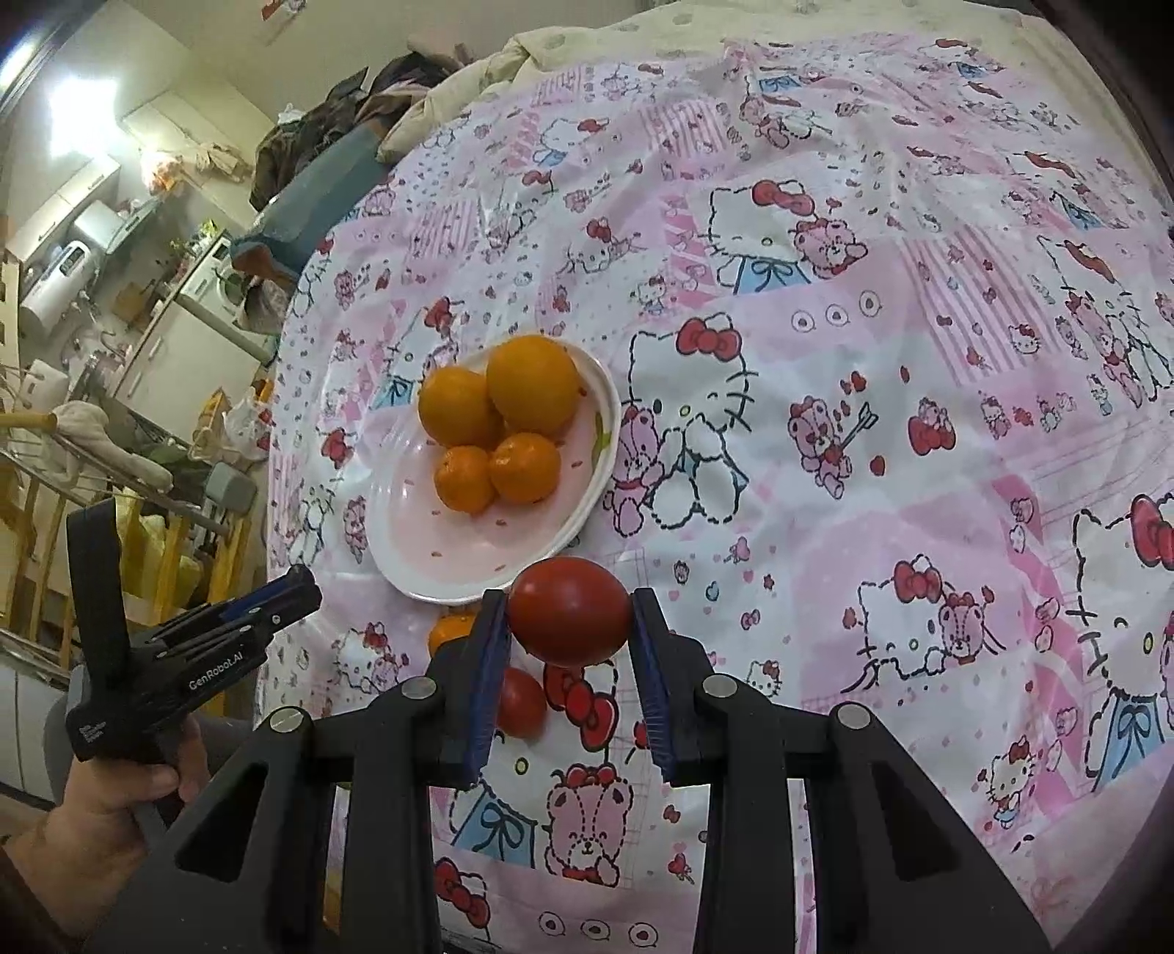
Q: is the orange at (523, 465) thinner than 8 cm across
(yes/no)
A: yes
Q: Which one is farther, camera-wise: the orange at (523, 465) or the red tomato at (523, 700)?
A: The orange is more distant.
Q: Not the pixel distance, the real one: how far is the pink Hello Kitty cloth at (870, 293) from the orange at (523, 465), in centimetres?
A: The distance is about 23.1 cm.
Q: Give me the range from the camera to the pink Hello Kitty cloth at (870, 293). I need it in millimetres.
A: It's roughly 202 mm from the lens.
